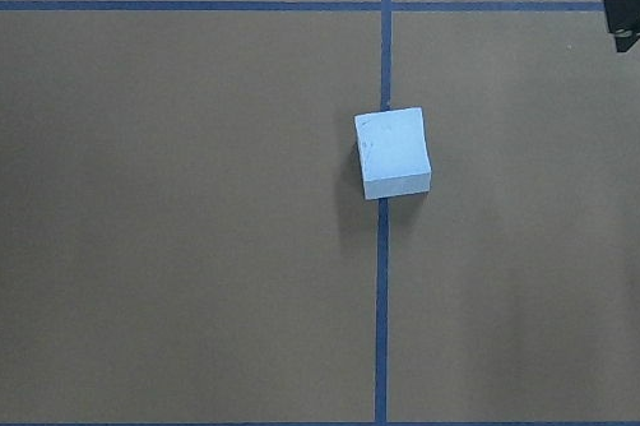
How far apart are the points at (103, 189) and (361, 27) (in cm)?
29.0
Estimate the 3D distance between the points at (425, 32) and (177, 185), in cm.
28.2
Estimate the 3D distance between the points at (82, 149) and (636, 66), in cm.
54.2
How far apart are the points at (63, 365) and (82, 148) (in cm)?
19.9
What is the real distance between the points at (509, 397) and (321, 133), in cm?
29.4
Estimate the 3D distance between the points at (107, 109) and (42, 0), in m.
0.141
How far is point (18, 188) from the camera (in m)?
0.826
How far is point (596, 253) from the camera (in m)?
0.816
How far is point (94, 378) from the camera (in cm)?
76.7
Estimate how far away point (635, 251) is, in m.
0.817
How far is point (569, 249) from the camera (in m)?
0.814
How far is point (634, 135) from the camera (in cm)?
85.4
